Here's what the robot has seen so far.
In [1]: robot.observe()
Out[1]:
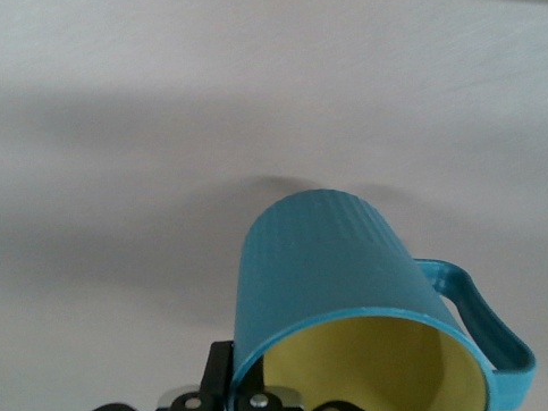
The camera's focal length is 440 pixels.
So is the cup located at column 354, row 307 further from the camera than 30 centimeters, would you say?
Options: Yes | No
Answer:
No
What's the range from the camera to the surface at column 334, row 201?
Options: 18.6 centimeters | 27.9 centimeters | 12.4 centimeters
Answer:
18.6 centimeters
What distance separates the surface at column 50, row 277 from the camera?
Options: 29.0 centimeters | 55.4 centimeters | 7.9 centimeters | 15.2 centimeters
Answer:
29.0 centimeters
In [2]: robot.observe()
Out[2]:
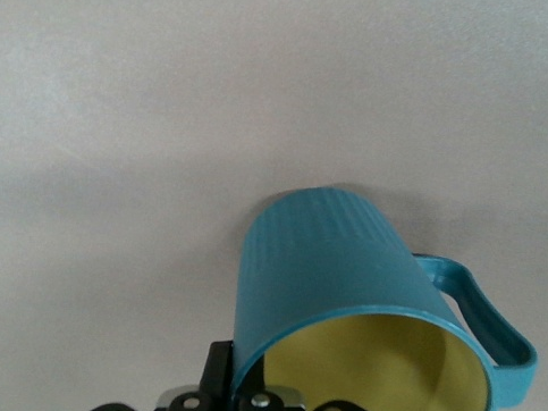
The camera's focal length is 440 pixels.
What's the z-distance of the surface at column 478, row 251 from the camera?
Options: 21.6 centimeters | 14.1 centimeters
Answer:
21.6 centimeters
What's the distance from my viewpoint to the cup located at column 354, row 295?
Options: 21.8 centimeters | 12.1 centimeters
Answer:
12.1 centimeters
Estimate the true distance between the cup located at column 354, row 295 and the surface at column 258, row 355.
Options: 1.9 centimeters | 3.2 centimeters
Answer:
3.2 centimeters
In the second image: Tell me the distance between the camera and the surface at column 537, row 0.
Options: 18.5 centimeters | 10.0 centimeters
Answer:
18.5 centimeters
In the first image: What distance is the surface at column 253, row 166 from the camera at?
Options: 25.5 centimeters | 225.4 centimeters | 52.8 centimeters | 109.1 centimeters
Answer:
25.5 centimeters
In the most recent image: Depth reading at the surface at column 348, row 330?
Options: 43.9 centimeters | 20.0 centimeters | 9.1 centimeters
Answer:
20.0 centimeters
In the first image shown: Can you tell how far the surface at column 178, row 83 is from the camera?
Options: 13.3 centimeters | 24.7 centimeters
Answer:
24.7 centimeters
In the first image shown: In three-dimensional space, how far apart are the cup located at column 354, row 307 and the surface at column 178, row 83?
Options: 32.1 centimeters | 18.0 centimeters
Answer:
18.0 centimeters
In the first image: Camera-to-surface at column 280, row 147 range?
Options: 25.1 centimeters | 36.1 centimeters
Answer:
25.1 centimeters
